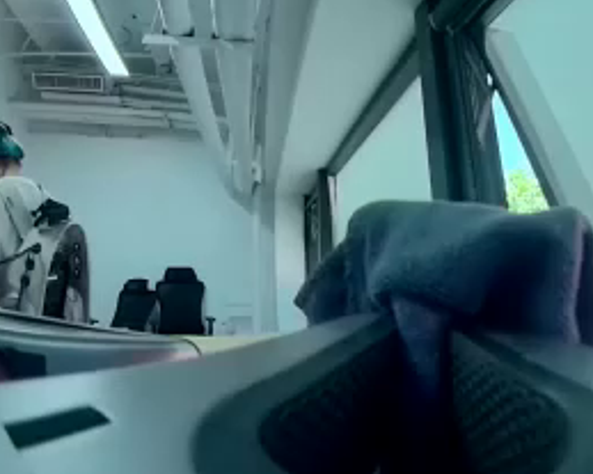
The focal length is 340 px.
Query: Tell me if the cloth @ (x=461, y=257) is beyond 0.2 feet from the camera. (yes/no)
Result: yes
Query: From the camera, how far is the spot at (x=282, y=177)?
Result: 8.3 feet
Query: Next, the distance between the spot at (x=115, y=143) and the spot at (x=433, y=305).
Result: 15.2 feet
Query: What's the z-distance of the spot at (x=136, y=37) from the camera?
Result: 10.1 feet
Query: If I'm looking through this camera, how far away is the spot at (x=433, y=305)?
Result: 0.3 feet
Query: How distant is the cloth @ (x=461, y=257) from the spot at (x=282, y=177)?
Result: 8.1 feet
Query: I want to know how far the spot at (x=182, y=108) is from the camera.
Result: 12.5 feet
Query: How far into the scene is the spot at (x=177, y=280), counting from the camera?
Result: 12.8 feet
